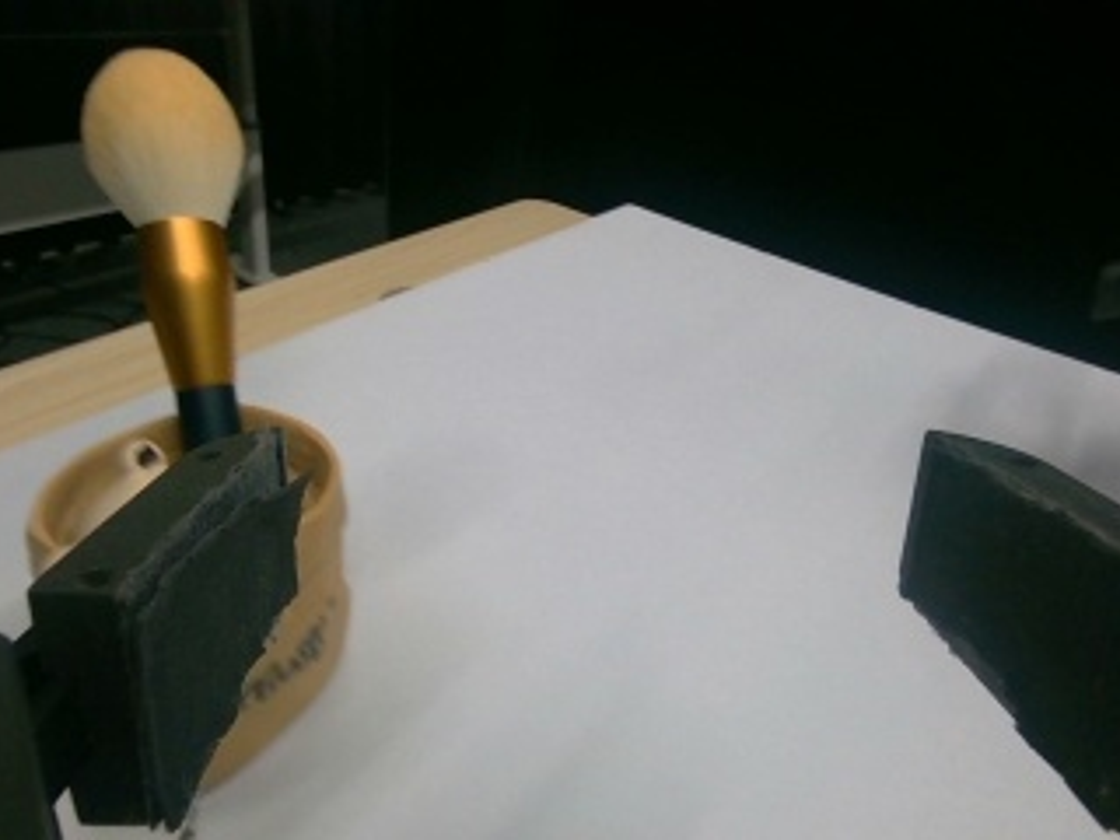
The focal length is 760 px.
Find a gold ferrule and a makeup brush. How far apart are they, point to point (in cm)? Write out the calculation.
Gold ferrule: pixel (183, 246), depth ~ 20.8 cm
Makeup brush: pixel (159, 127), depth ~ 20.2 cm
Gap across the image ~ 3.1 cm
Depth gap = 20.8 - 20.2 = 0.6 cm
Total distance = sqrt(gap across the image**2 + depth gap**2) = sqrt(3.1**2 + 0.6**2) = 3.2 cm
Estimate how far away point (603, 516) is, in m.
0.330
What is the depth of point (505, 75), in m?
1.472
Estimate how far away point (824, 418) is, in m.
0.415
